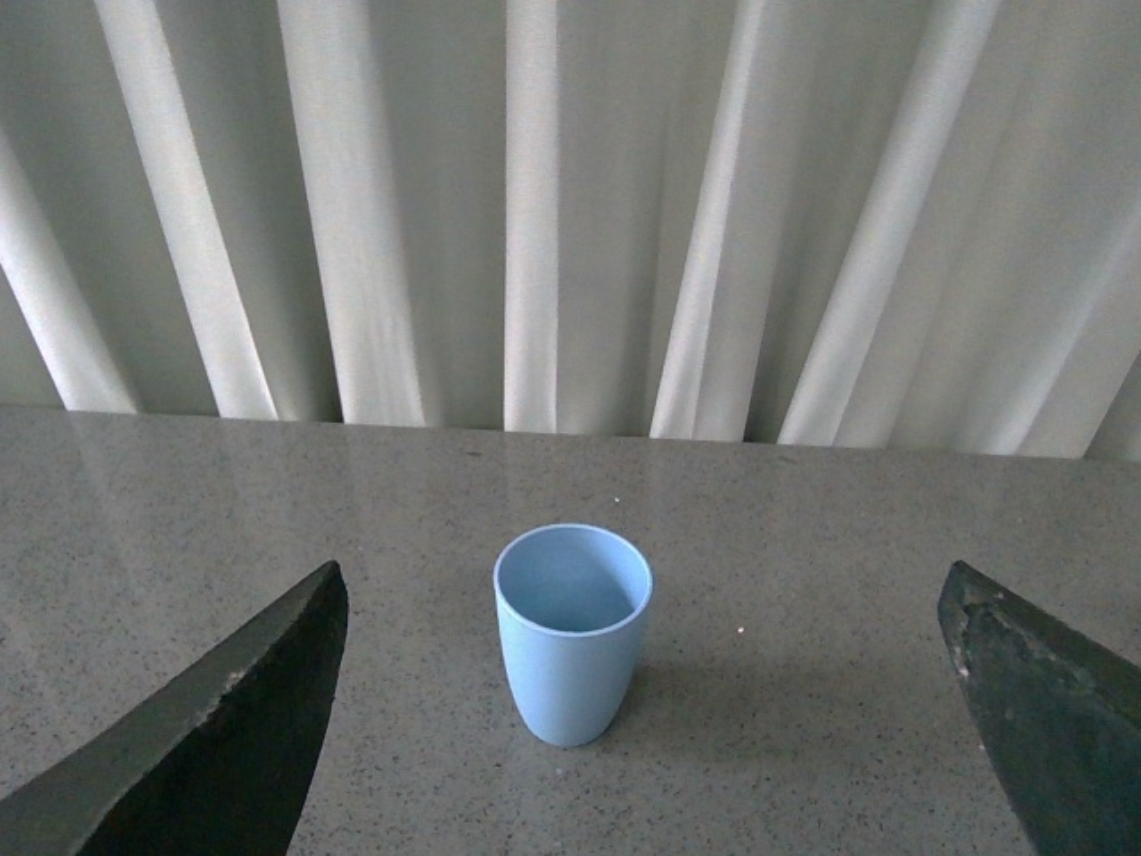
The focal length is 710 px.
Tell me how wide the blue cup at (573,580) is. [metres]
0.066m

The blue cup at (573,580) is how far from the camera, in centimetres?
39.0cm

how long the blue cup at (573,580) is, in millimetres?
114mm

